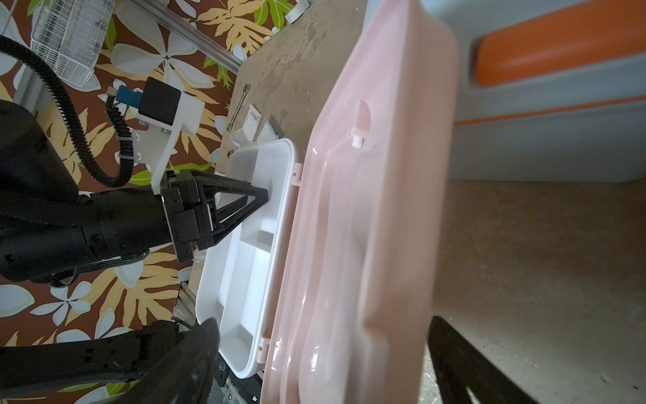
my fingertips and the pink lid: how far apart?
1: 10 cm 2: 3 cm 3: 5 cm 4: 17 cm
2: 3 cm
